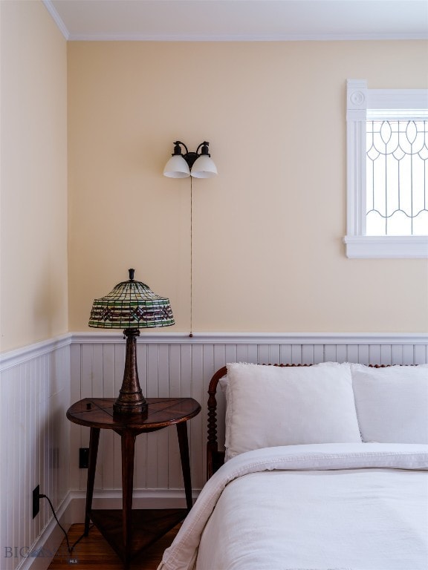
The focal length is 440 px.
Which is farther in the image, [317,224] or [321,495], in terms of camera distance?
[317,224]

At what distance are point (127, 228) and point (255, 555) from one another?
1795 mm

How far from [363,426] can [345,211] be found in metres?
1.17

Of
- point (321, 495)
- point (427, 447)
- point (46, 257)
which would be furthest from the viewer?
point (46, 257)

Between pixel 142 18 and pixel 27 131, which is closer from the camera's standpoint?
pixel 27 131

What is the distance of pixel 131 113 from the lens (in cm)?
253

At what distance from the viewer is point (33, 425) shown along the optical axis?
2.03 metres

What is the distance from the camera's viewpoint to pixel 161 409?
2.20 meters

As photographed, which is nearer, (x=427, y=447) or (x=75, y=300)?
(x=427, y=447)

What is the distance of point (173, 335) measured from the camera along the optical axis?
98.9 inches

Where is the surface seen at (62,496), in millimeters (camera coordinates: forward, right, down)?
(2398, -822, 1148)

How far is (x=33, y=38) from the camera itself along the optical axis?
6.70ft

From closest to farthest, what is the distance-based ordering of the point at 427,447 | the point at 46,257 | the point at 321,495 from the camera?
the point at 321,495, the point at 427,447, the point at 46,257

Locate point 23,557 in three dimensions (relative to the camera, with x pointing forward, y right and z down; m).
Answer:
(1.88, -0.81, 1.15)

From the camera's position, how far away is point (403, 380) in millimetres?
2176

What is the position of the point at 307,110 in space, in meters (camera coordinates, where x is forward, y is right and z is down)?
(2.54, 0.54, -1.00)

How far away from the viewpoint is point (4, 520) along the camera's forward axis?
172cm

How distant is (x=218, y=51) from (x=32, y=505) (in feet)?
8.32

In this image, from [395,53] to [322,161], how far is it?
0.75 metres

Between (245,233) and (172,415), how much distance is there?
3.54ft

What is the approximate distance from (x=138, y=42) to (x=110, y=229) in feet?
3.55

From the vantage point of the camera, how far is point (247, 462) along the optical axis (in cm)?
178

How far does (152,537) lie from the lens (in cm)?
218
